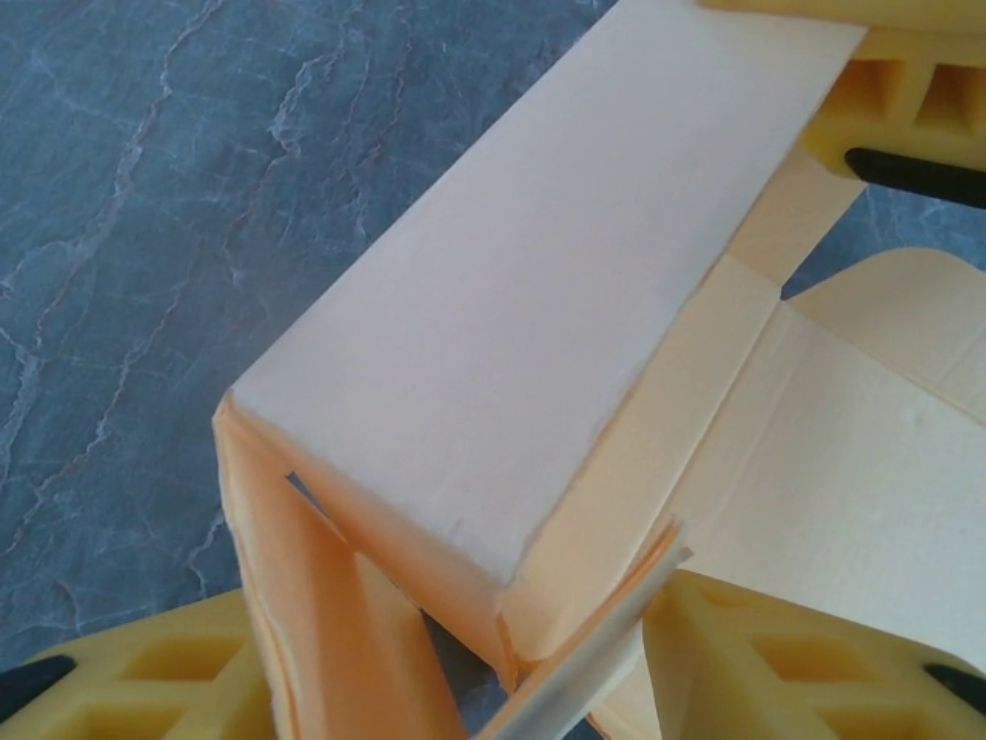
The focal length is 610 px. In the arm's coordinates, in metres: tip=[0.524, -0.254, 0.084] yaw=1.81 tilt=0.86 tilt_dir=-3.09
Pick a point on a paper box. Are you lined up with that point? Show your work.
Paper box: at (539, 339)
Where the gripper would land, going straight down: (445, 604)
Error right in the picture ≈ -0.002 m
Error up in the picture ≈ 0.024 m
Picture right, in the arm's axes = (cos(yaw), sin(yaw)) = (cos(1.81), sin(1.81)) = (-0.237, 0.972)
Picture up, in the arm's axes = (-sin(yaw), cos(yaw)) = (-0.972, -0.237)
Move = error right × picture right + error up × picture up = -0.002 × (-0.237, 0.972) + 0.024 × (-0.972, -0.237) = (-0.023, -0.008) m
Target = tip + move = (0.524, -0.254) + (-0.023, -0.008) = (0.501, -0.262) m
Distance to move = √((-0.023)² + (-0.008)²) = 0.024 m
Lined up (within 0.02 m)? 0.024 ≥ 0.02, so no
